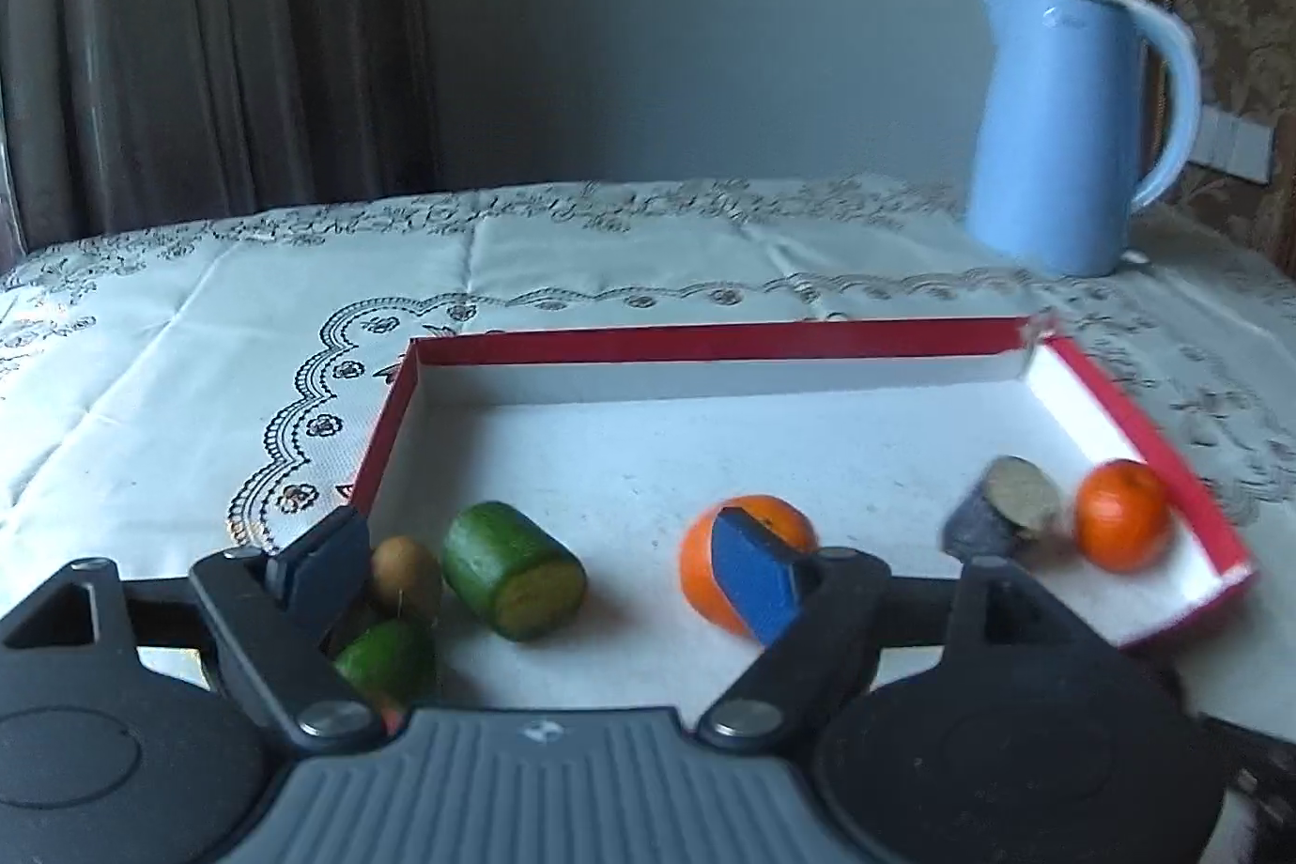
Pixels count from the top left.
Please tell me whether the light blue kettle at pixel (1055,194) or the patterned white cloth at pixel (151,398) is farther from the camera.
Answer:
the light blue kettle
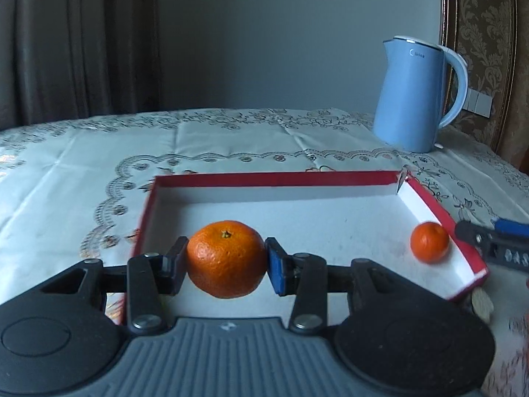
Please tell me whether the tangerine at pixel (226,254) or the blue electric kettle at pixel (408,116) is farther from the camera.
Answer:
the blue electric kettle
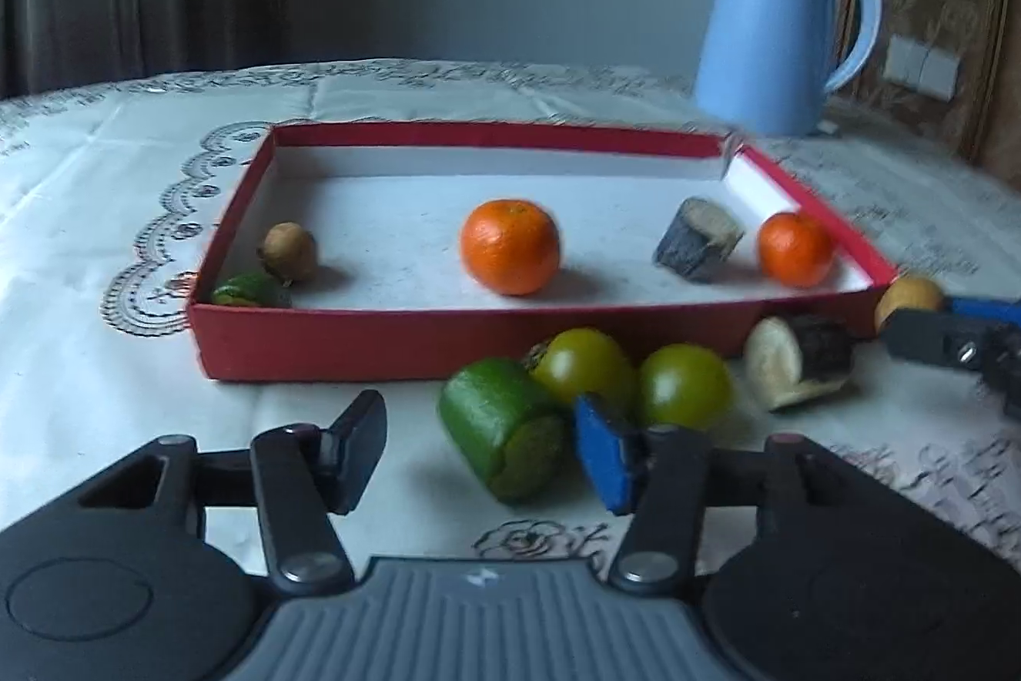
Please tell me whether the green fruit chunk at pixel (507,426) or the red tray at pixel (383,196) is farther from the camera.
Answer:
the red tray
